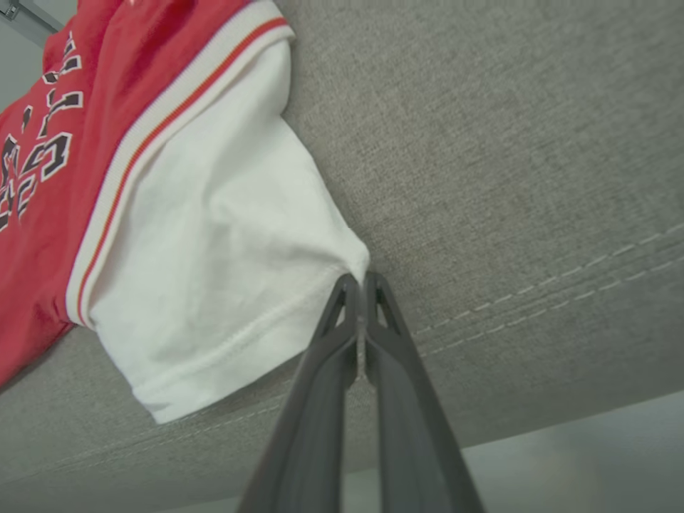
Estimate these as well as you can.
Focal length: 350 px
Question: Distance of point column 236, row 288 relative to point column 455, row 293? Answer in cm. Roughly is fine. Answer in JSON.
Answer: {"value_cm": 7}

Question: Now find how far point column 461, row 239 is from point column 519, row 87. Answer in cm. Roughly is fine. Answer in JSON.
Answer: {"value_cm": 4}

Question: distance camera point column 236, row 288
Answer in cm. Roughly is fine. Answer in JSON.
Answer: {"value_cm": 12}

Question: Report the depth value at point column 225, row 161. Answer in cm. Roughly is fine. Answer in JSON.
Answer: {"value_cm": 12}

